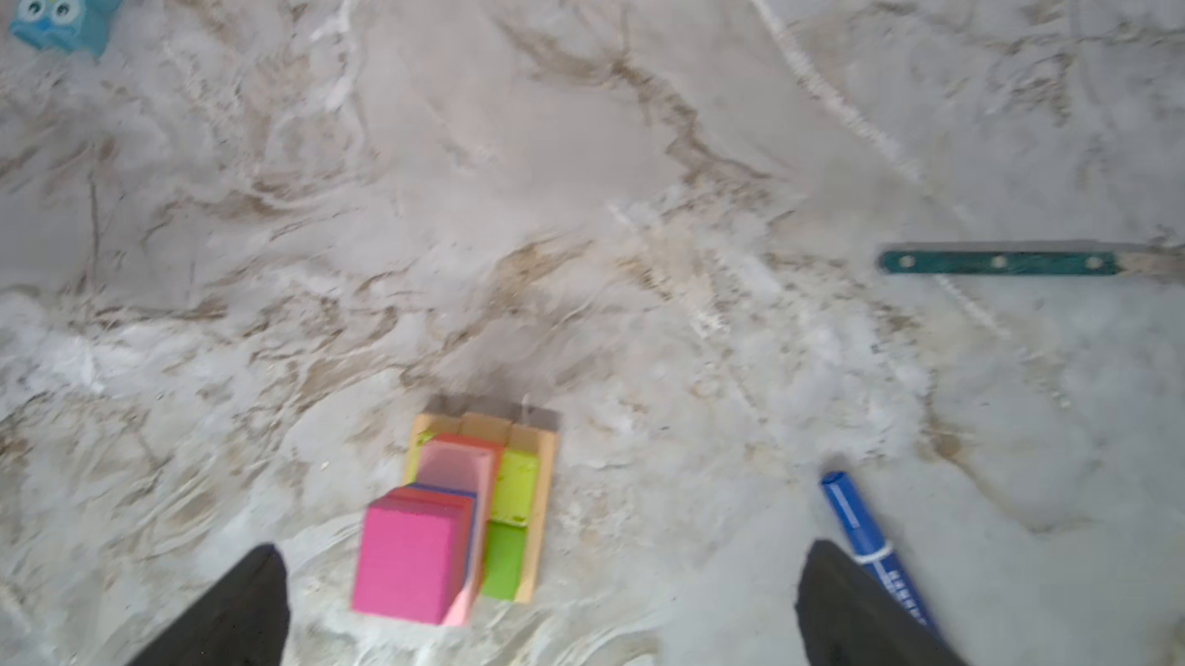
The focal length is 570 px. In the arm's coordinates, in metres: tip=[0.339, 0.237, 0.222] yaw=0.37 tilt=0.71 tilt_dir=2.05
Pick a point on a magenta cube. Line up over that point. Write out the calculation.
Magenta cube: at (410, 562)
Going straight down, the gripper lands at: (577, 454)
Offset right in the image ≈ -0.049 m
Offset up in the image ≈ -0.019 m
Image right, in the arm's axes = (cos(yaw), sin(yaw)) = (cos(0.37), sin(0.37)) = (0.932, 0.362)
Image up, in the arm's axes = (-sin(yaw), cos(yaw)) = (-0.362, 0.932)
Move = offset right × image right + offset up × image up = -0.049 × (0.932, 0.362) + (-0.019) × (-0.362, 0.932) = (-0.039, -0.035) m
New position = tip + move = (0.339, 0.237) + (-0.039, -0.035) = (0.300, 0.202) m
Length of the move = √((-0.039)² + (-0.035)²) = 0.052 m
Lined up before the move (within 0.02 m)? 0.052 ≥ 0.02, so no
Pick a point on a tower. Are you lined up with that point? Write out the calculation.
Tower: at (450, 518)
Going straight down, the gripper lands at: (577, 454)
Offset right in the image ≈ -0.037 m
Offset up in the image ≈ -0.008 m
Image right, in the arm's axes = (cos(yaw), sin(yaw)) = (cos(0.37), sin(0.37)) = (0.932, 0.362)
Image up, in the arm's axes = (-sin(yaw), cos(yaw)) = (-0.362, 0.932)
Move = offset right × image right + offset up × image up = -0.037 × (0.932, 0.362) + (-0.008) × (-0.362, 0.932) = (-0.032, -0.021) m
New position = tip + move = (0.339, 0.237) + (-0.032, -0.021) = (0.307, 0.216) m
Length of the move = √((-0.032)² + (-0.021)²) = 0.038 m
Lined up (within 0.02 m)? 0.038 ≥ 0.02, so no
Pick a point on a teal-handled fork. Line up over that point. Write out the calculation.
Teal-handled fork: at (1005, 262)
Going straight down, the gripper lands at: (577, 454)
Offset right in the image ≈ 0.225 m
Offset up in the image ≈ 0.091 m
Image right, in the arm's axes = (cos(yaw), sin(yaw)) = (cos(0.37), sin(0.37)) = (0.932, 0.362)
Image up, in the arm's axes = (-sin(yaw), cos(yaw)) = (-0.362, 0.932)
Move = offset right × image right + offset up × image up = 0.225 × (0.932, 0.362) + 0.091 × (-0.362, 0.932) = (0.177, 0.166) m
New position = tip + move = (0.339, 0.237) + (0.177, 0.166) = (0.516, 0.403) m
Length of the move = √(0.177² + 0.166²) = 0.243 m
Lined up before the move (within 0.02 m)? 0.243 ≥ 0.02, so no
